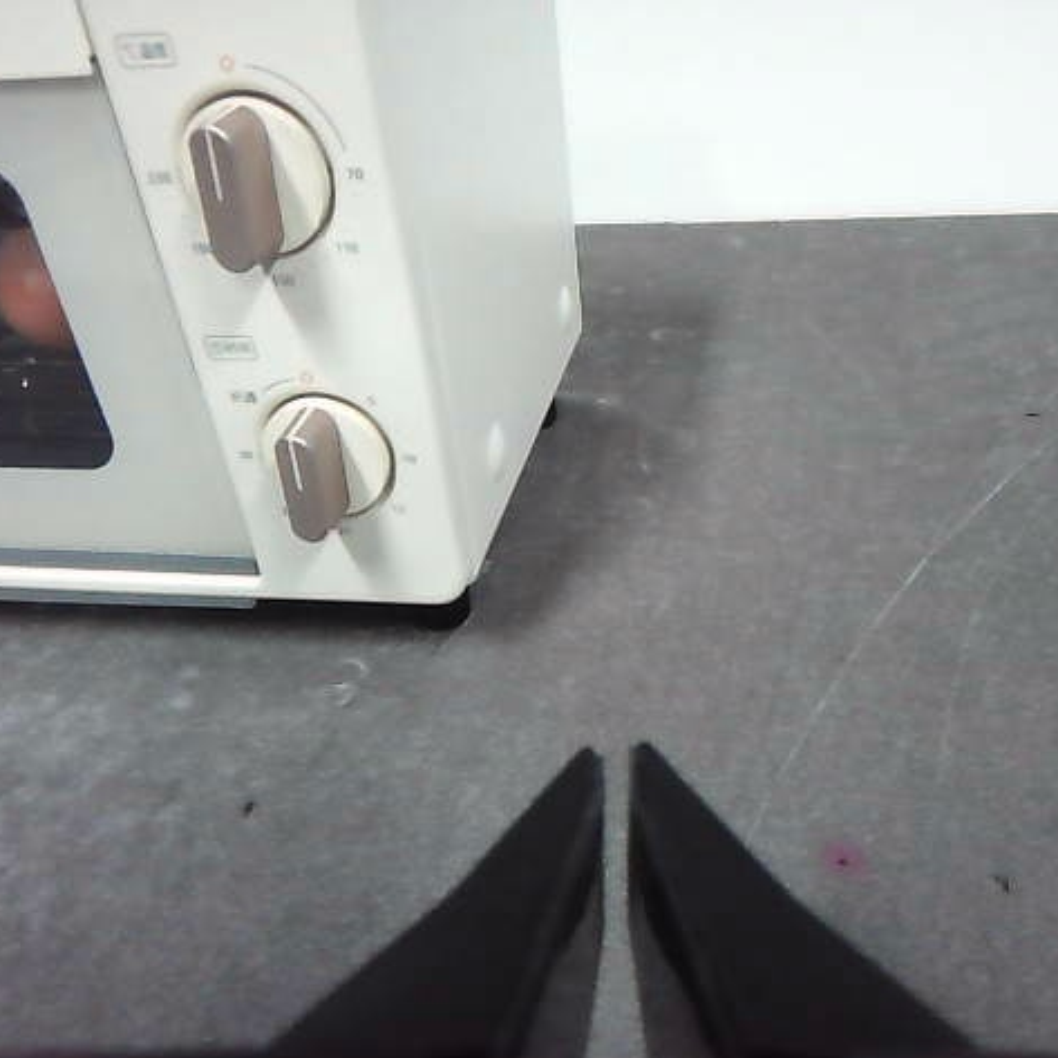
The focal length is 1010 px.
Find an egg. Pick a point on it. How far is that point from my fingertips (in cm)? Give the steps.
Where the fingertips would meet: at (618, 775), depth ≈ 12.3 cm
Egg: at (25, 289), depth ≈ 26.3 cm
Forward = object depth - fingertip depth = 26.3 - 12.3 = 14.0 cm
Right of the fingertips ≈ -15.2 cm
Down from the fingertips ≈ -9.3 cm
Straight-line distance = √(forward² + right² + down²) = √(14.0² + (-15.2)² + (-9.3)²) = 22.7 cm
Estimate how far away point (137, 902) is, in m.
0.250
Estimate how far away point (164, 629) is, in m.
0.340
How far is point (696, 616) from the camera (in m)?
0.329
